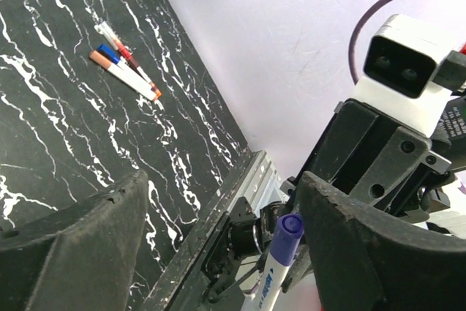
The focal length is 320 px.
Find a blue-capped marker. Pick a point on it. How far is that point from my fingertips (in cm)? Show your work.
Where the fingertips would meet: pixel (221, 176), depth ≈ 14.9 cm
Blue-capped marker: pixel (290, 227), depth ≈ 14.9 cm
Forward = object depth - fingertip depth = 14.9 - 14.9 = 0.0 cm
Right of the fingertips ≈ 3.2 cm
Down from the fingertips ≈ 2.4 cm
Total distance = √(forward² + right² + down²) = √(0.0² + 3.2² + 2.4²) = 4.0 cm
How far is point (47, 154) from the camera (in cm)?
34.9
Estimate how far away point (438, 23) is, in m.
0.557
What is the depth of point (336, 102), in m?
0.686
